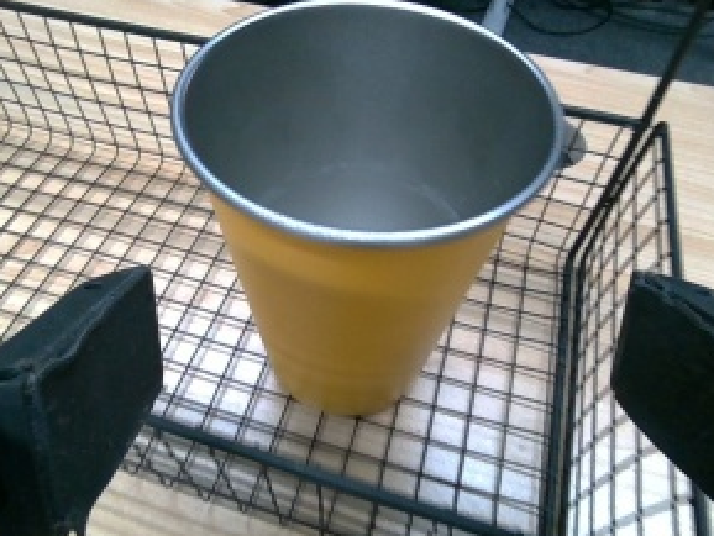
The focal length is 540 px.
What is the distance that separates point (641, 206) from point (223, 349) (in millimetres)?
206

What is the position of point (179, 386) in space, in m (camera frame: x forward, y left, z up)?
(0.198, 0.067, -0.045)

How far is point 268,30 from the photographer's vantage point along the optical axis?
0.452 feet

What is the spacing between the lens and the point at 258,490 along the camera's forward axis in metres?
0.176

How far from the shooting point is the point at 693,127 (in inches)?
12.04

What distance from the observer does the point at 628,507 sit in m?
0.178

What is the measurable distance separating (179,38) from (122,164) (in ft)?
0.283

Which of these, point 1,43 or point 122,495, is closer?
point 122,495

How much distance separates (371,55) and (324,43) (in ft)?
0.046

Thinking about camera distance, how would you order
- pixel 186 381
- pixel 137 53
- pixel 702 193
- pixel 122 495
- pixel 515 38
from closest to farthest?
1. pixel 122 495
2. pixel 186 381
3. pixel 702 193
4. pixel 137 53
5. pixel 515 38

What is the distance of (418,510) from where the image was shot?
0.101 metres

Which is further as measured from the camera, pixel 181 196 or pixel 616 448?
pixel 181 196

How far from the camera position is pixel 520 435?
0.630 ft

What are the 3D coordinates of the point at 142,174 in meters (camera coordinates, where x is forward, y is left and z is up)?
(0.269, 0.109, 0.048)

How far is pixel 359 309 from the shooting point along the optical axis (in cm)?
11.6

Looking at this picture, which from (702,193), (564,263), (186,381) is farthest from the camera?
(702,193)

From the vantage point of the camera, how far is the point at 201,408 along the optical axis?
0.634ft

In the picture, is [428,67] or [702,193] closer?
[428,67]

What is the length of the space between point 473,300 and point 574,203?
0.071 m

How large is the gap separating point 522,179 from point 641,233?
0.155 meters

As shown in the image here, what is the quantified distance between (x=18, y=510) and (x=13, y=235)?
0.218m

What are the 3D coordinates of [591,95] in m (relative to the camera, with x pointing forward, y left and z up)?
(0.322, -0.138, 0.102)

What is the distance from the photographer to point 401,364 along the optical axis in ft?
0.496
